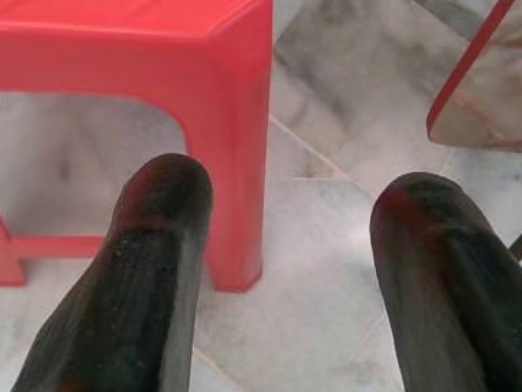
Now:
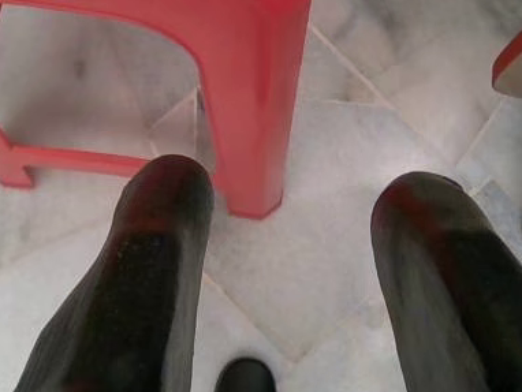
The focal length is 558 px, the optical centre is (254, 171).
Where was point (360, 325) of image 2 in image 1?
[350, 383]
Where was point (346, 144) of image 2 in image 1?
[314, 215]
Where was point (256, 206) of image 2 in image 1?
[239, 278]
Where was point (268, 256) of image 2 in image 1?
[254, 326]
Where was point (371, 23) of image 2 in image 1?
[321, 109]
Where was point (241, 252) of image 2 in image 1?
[228, 325]
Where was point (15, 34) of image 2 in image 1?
[2, 147]
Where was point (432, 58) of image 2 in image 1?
[379, 133]
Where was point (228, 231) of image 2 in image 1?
[215, 306]
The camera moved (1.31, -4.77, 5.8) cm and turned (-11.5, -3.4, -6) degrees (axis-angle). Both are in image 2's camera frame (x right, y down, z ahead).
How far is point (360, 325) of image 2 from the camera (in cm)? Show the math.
Same point in image 1: (350, 383)
Lens distortion: small
Without the rotation = (350, 383) rotated by (11.5, 3.4, 6) degrees = (362, 274)
Shift in y = 274 - 325 = -51 px
Pixels from centre = 274 - 171 = 103 px
Depth = (focal length * move down - pixels from centre * move ahead) / shift = (558 * (-4.77) - 103 * 5.8) / (-51) = (-2661.66 - 597.4) / (-51) = -3259.06 / (-51) = 63.9 cm
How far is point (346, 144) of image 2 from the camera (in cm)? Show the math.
Same point in image 1: (314, 215)
Lens distortion: small
Without the rotation = (314, 215) rotated by (11.5, 3.4, 6) degrees = (349, 111)
Shift in y = 111 - 144 = -33 px
Pixels from centre = 111 - 171 = -60 px
Depth = (focal length * move down - pixels from centre * move ahead) / shift = (558 * (-4.77) - (-60) * 5.8) / (-33) = (-2661.66 - (-348)) / (-33) = -2313.66 / (-33) = 70.1 cm
